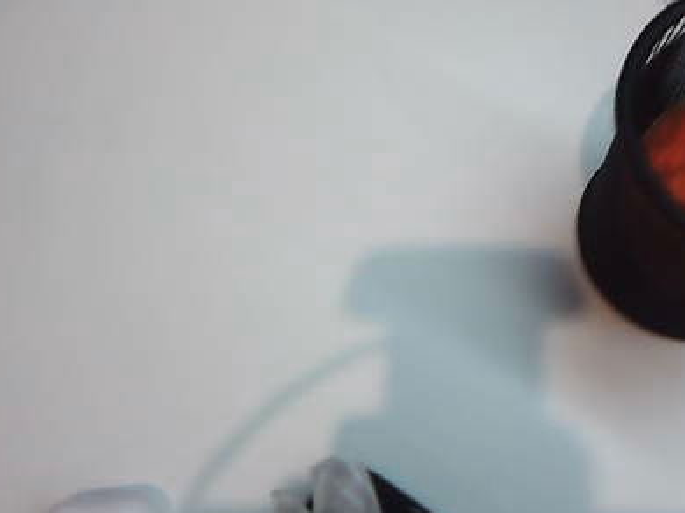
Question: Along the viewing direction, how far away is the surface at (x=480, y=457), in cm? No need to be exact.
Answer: It's 29 centimetres away.

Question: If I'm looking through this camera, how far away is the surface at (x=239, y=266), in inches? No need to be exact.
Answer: The surface at (x=239, y=266) sits about 13 inches away.

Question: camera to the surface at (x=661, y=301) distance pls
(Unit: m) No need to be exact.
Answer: The camera is 0.28 metres from the surface at (x=661, y=301).

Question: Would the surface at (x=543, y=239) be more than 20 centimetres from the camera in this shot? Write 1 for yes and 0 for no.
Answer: 1

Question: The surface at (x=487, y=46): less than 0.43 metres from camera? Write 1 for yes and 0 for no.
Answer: 1

